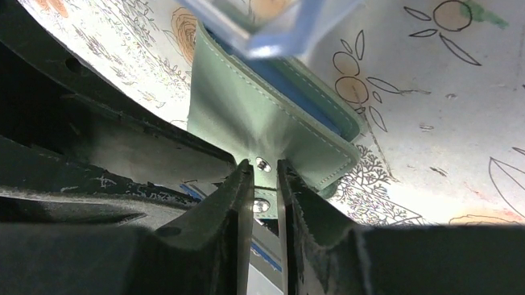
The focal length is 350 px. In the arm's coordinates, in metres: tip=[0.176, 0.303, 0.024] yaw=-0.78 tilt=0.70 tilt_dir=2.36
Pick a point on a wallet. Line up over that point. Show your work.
Wallet: at (269, 114)
Where the gripper would land: (270, 160)
Error right in the image ≈ -0.002 m
Error up in the image ≈ 0.026 m
Image right, in the arm's axes = (cos(yaw), sin(yaw)) = (cos(-0.78), sin(-0.78)) = (0.711, -0.703)
Image up, in the arm's axes = (-sin(yaw), cos(yaw)) = (0.703, 0.711)
Move = error right * image right + error up * image up = -0.002 * (0.711, -0.703) + 0.026 * (0.703, 0.711) = (0.017, 0.020) m
Goal = tip + move = (0.176, 0.303) + (0.017, 0.020) = (0.193, 0.323) m
Distance to move = sqrt(0.017^2 + 0.020^2) = 0.026 m
Lined up to begin with (within 0.02 m)? 0.026 >= 0.02, so no
